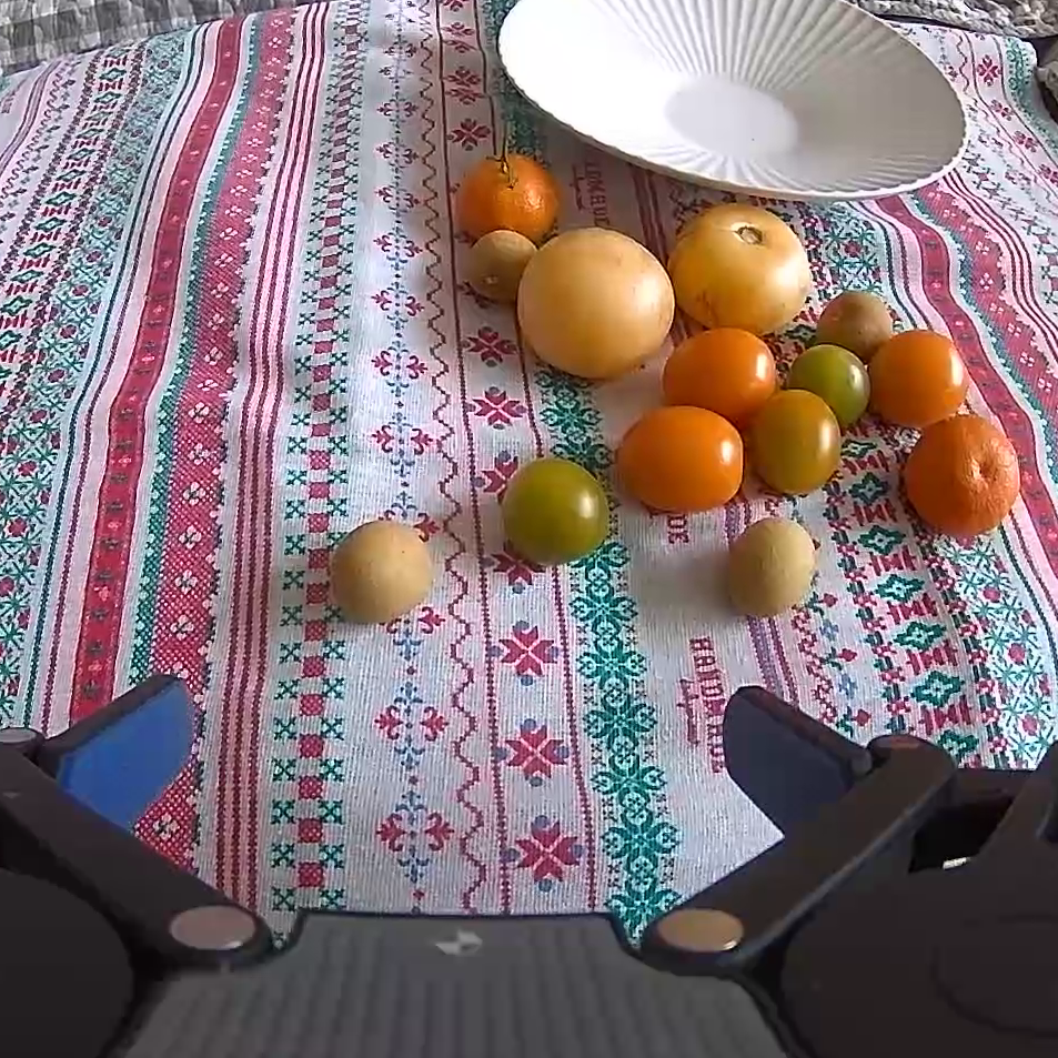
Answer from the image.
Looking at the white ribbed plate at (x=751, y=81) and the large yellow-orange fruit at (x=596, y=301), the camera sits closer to the large yellow-orange fruit.
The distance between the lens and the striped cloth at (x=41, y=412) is 10.6 in.
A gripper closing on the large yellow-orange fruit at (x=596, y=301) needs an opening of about 2.0 in.
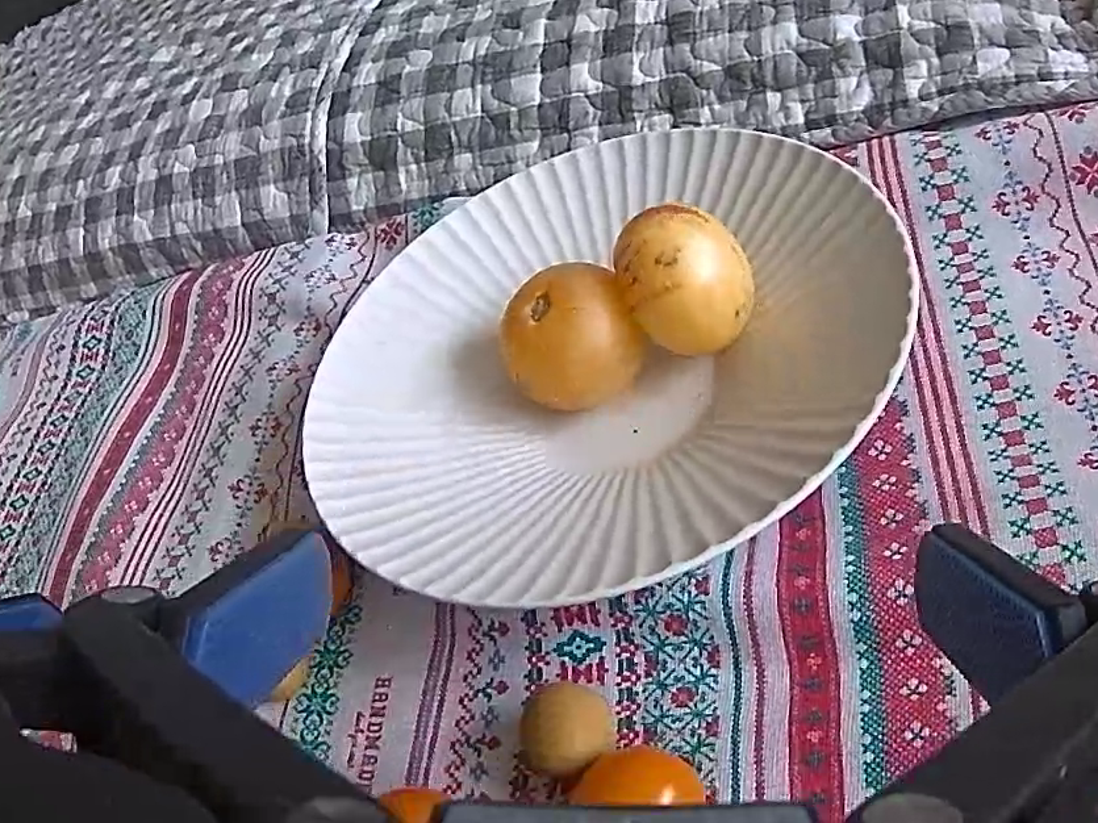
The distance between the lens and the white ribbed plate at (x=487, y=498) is 12.2 in.
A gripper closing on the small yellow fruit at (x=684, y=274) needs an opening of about 1.6 in.
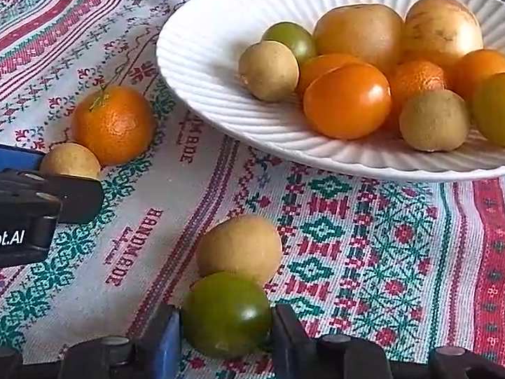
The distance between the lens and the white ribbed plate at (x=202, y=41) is 10.2 in.
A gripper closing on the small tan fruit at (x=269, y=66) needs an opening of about 1.0 in.
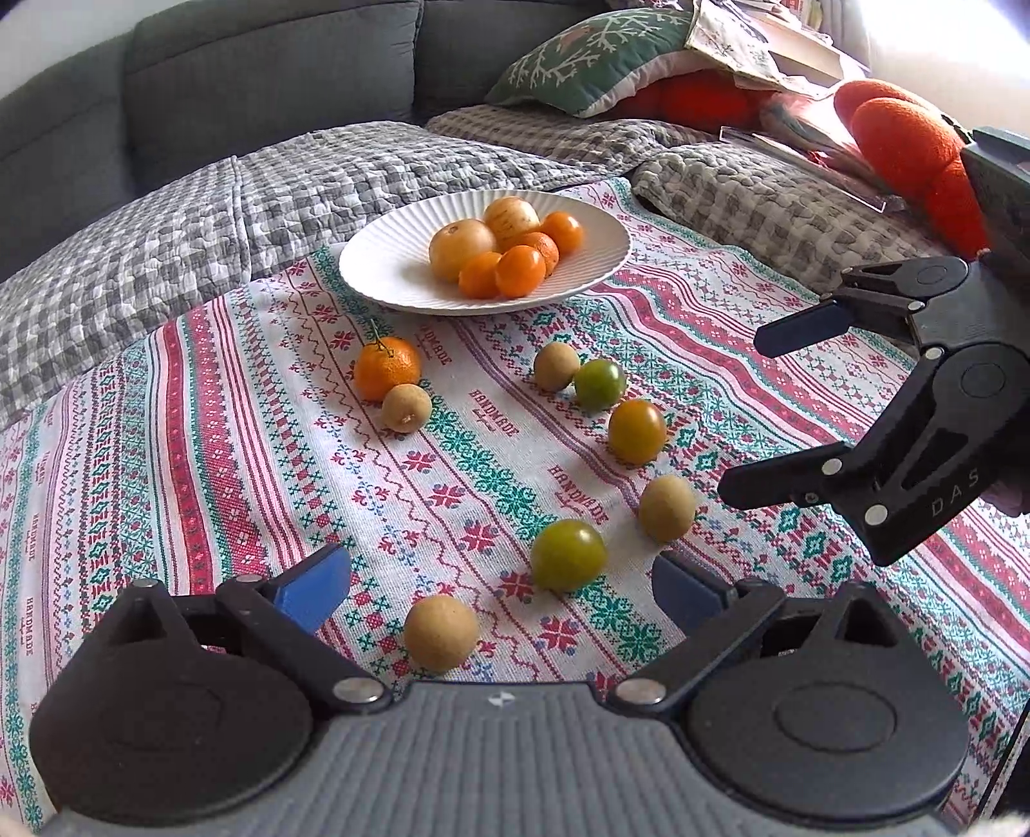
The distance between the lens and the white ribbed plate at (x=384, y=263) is 13.4 in.
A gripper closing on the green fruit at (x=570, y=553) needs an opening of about 1.2 in.
